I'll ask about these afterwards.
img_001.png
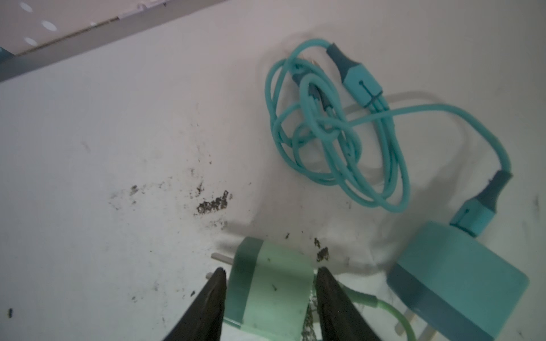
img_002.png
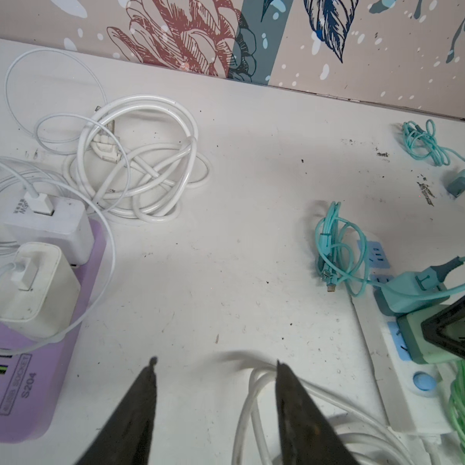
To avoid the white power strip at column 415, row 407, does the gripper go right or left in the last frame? left
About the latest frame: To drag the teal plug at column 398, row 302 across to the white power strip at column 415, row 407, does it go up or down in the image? down
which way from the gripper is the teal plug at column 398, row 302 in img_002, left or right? right
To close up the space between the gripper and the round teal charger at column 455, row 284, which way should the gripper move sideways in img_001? right
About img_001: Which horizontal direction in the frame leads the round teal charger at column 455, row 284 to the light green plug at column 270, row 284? left
